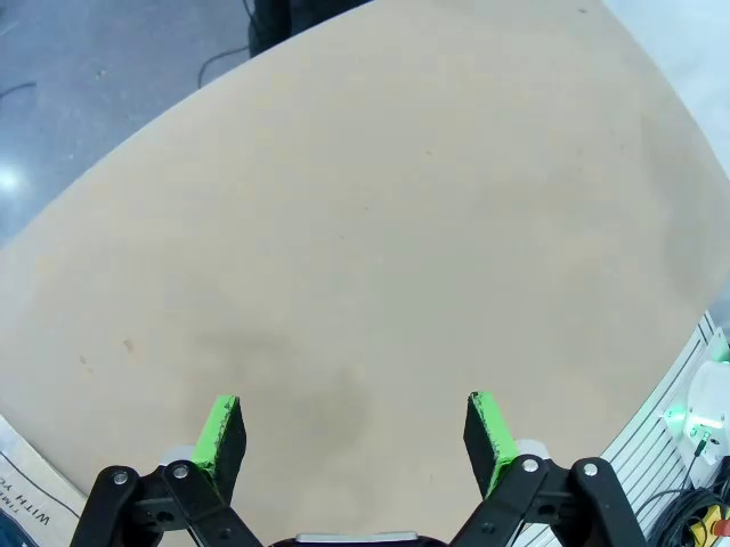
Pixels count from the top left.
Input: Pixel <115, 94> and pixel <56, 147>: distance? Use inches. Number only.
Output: 12.6
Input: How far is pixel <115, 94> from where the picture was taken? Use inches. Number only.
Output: 51.9
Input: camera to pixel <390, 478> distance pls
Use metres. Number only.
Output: 0.357
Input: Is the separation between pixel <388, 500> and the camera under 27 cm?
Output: no
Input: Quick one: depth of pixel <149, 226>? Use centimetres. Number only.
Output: 36.7
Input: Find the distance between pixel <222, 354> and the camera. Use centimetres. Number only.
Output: 35.7
